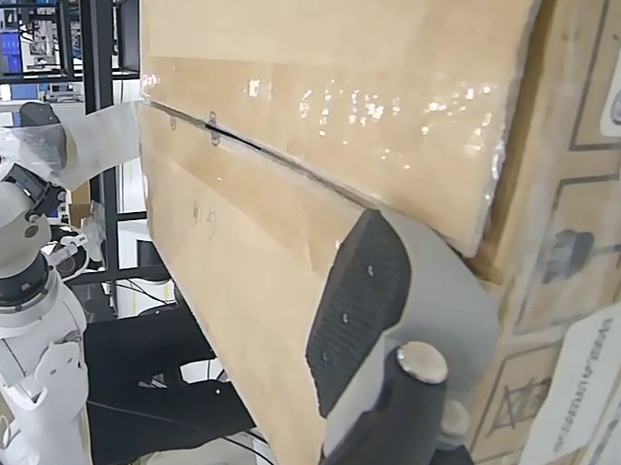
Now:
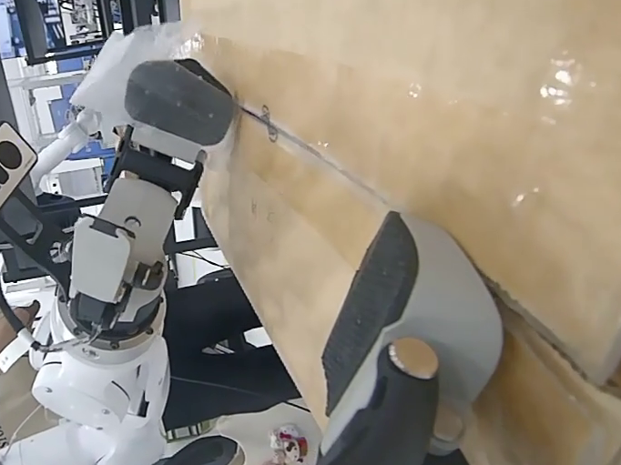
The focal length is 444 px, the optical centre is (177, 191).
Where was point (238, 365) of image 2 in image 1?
[173, 398]
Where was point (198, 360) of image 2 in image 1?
[133, 394]
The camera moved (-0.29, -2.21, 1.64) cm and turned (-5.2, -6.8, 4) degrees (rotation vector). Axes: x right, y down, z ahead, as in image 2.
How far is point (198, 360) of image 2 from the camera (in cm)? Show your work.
Same point in image 1: (133, 394)
Lens distortion: small
Without the rotation = (133, 394) rotated by (5.2, 6.8, -4) degrees = (199, 347)
Shift in y = 347 - 360 = -13 px
Pixels from centre = 347 - 191 = 156 px
Depth = (focal length · move down - pixels from centre · move ahead) / shift = (444 · (-2.21) - 156 · 1.64) / (-13) = (-981.24 - 255.84) / (-13) = -1237.08 / (-13) = 95.2 cm
